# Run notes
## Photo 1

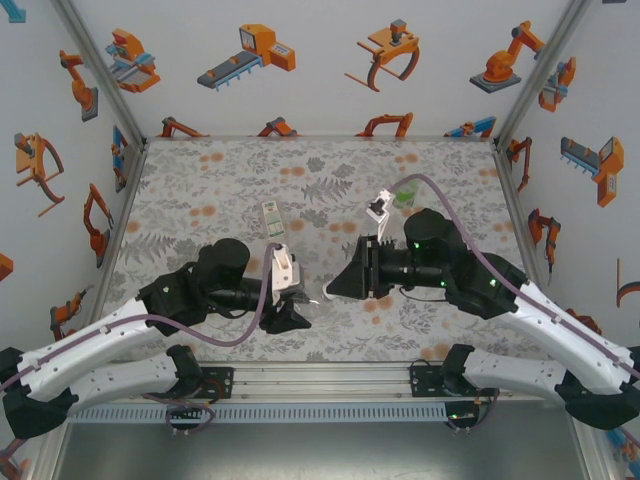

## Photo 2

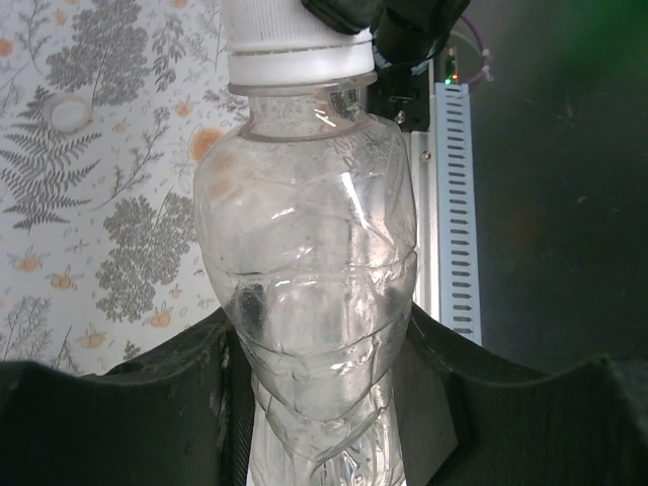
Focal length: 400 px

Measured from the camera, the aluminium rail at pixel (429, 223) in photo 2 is 0.406 m away.
